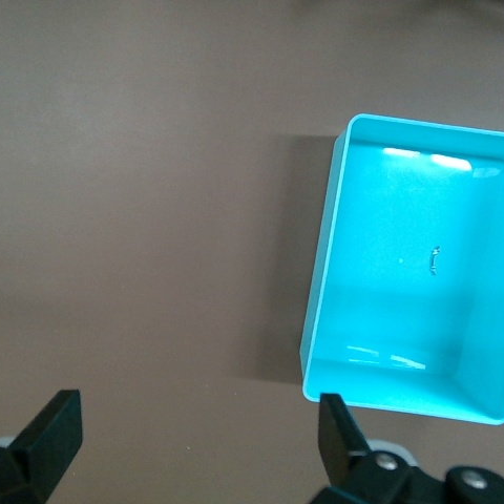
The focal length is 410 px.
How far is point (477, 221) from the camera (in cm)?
52.9
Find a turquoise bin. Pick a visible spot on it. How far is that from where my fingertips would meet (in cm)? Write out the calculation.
Where the fingertips would meet: at (203, 401), depth ≈ 16.4 cm
Turquoise bin: at (441, 223), depth ≈ 53.0 cm
Forward = object depth − fingertip depth = 53.0 − 16.4 = 36.6 cm
Right of the fingertips ≈ 28.8 cm
Down from the fingertips ≈ -10.0 cm
Distance = √(forward² + right² + down²) = √(36.6² + 28.8² + (-10.0)²) = 47.6 cm
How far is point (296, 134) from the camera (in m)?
0.518
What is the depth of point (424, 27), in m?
0.494
